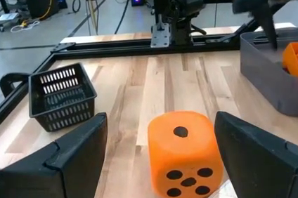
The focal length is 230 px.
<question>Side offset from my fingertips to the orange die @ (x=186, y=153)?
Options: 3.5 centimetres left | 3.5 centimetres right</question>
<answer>3.5 centimetres right</answer>
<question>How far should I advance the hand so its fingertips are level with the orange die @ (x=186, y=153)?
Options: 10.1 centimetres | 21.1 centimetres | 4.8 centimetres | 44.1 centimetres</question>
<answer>10.1 centimetres</answer>
